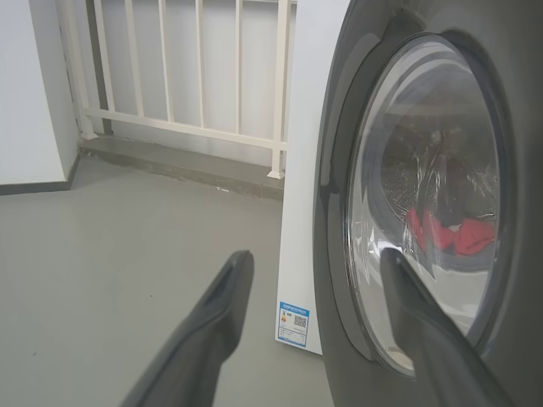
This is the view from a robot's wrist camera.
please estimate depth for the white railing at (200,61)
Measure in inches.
about 59.8 in
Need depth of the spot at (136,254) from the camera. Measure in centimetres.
about 110.1 cm
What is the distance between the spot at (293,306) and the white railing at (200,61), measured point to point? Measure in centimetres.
about 124.2 cm
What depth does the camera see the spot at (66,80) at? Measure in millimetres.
about 1735 mm
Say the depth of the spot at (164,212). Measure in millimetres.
about 1389 mm
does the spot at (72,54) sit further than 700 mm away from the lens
yes
